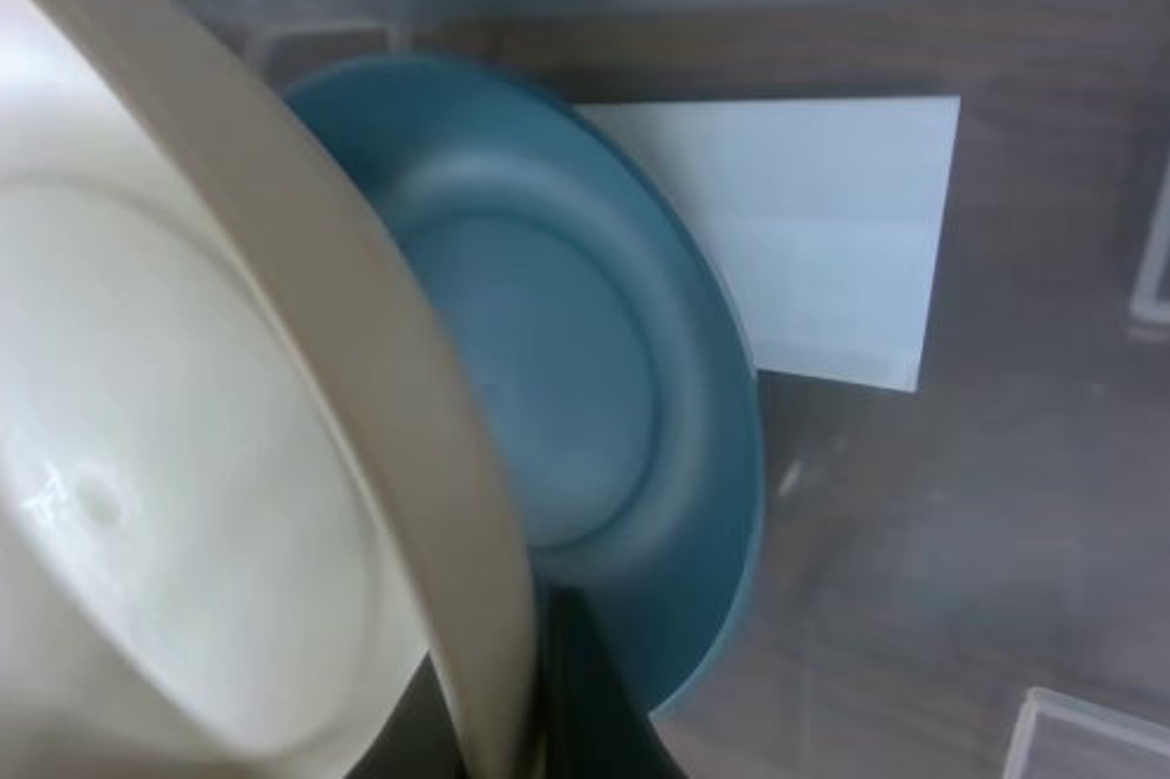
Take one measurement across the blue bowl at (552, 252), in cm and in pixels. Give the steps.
Real size ≈ 17.0 cm
Opposite edges: (434, 58), (731, 631)
Apparent size = √((731 − 434)² + (631 − 58)²) = 645 px
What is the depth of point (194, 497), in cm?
13.3
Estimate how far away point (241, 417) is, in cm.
12.3
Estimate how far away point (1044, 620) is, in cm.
19.2
